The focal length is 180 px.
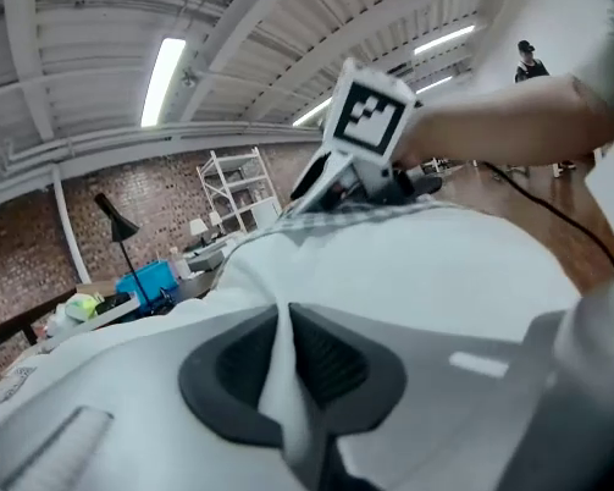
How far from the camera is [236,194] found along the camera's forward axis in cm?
318.6

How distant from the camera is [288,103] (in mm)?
3401

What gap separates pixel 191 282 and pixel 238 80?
2477 millimetres

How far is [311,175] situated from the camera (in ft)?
0.81

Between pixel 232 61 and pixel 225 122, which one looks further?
pixel 225 122

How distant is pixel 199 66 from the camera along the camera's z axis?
4.220 ft

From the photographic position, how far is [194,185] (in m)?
2.58

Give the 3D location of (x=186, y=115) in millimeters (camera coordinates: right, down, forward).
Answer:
(-1672, -1802, 1838)

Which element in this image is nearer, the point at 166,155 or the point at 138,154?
the point at 138,154

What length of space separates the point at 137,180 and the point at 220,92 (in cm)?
191.4

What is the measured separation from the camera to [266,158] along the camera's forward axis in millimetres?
3821

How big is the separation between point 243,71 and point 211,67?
35.13 inches

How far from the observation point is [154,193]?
2.08 m

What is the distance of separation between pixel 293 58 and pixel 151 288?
3437 millimetres

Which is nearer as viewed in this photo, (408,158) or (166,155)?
(408,158)

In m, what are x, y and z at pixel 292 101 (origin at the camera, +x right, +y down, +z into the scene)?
(-0.246, -3.248, 3.422)

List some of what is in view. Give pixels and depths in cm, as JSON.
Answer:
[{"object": "black desk lamp", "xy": [116, 230], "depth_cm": 51.0}]

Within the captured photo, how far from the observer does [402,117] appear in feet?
0.42
